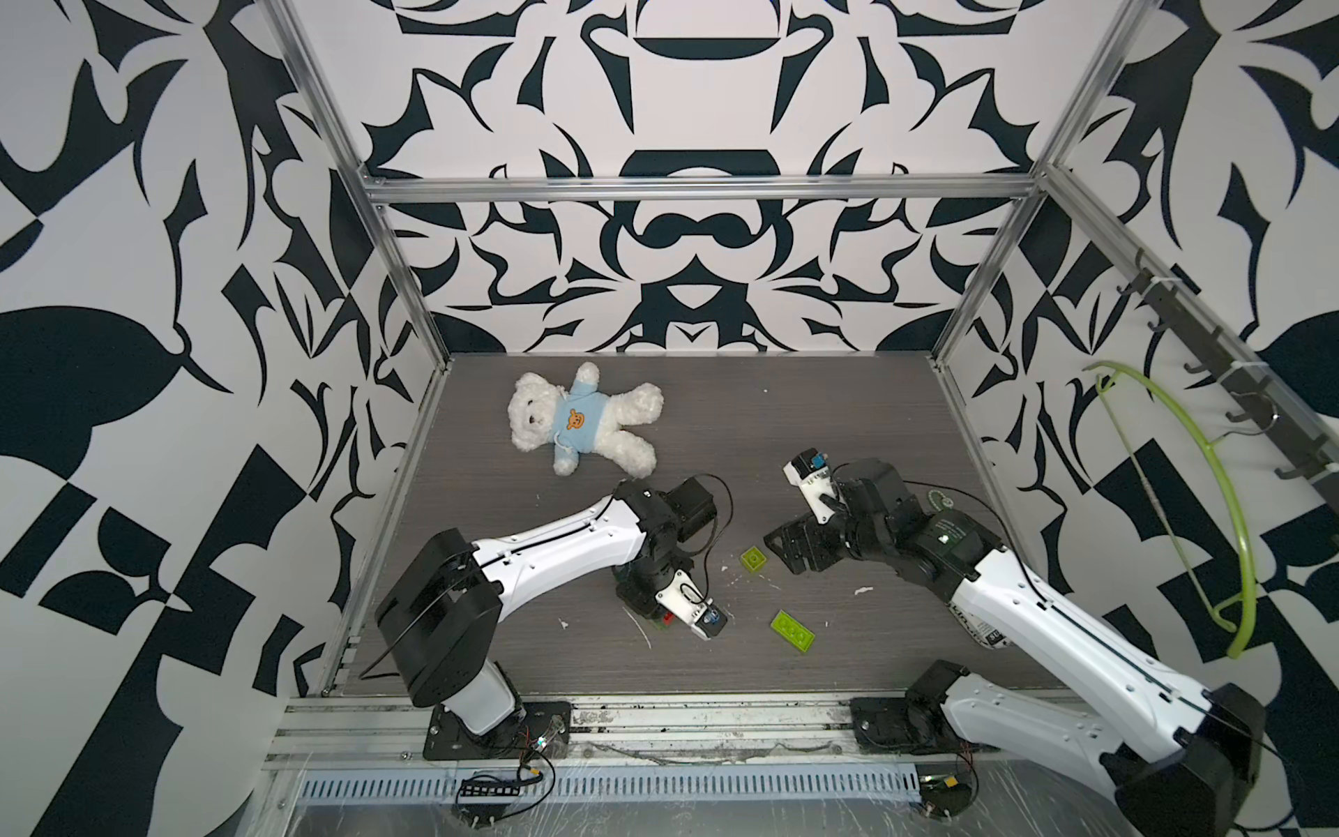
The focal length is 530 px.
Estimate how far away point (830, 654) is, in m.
0.828
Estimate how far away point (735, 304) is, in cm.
117.1
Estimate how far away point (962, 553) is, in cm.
51.9
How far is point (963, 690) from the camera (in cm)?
63.7
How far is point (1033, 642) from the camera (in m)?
0.475
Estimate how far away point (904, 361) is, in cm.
124.4
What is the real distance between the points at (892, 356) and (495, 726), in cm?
108.1
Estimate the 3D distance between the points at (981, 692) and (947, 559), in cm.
23.5
